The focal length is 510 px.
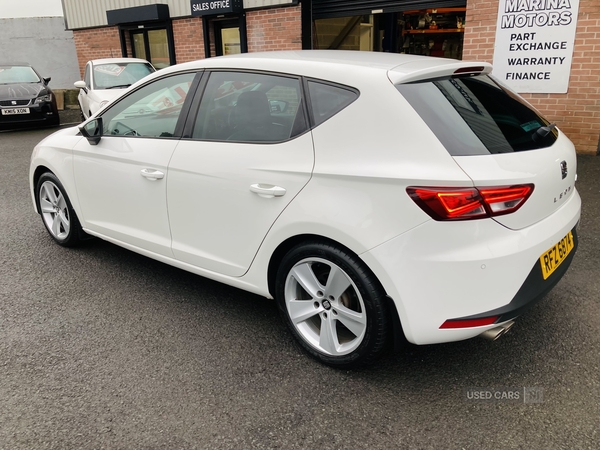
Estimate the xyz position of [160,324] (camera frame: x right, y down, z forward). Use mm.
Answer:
(-892, 636, 3254)

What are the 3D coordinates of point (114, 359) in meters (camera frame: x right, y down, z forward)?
(-1.05, 0.76, 2.88)

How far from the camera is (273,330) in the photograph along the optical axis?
3.18 meters

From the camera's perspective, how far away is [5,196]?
6398 millimetres

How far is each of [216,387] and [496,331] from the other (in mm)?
1423

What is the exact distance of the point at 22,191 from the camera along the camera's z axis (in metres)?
6.65

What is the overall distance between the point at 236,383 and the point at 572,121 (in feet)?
21.8

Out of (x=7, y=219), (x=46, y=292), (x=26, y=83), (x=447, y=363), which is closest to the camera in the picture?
(x=447, y=363)

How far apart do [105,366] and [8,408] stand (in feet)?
1.61

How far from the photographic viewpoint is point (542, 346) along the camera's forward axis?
9.53 ft

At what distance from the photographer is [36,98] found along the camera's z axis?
11.5m

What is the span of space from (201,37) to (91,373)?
36.7ft

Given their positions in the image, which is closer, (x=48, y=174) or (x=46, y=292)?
(x=46, y=292)

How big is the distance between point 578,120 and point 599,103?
33 centimetres

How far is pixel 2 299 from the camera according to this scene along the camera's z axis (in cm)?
361

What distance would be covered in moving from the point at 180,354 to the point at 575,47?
22.0ft

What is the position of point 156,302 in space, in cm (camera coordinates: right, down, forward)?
(-100, 54, 354)

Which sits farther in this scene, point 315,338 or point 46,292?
point 46,292

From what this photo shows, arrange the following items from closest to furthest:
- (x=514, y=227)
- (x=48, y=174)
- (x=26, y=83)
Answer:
(x=514, y=227), (x=48, y=174), (x=26, y=83)

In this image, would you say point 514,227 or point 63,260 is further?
point 63,260

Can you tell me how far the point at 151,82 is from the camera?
3.51 m

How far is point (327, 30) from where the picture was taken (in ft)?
36.5

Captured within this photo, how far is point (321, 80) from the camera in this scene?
2666 mm
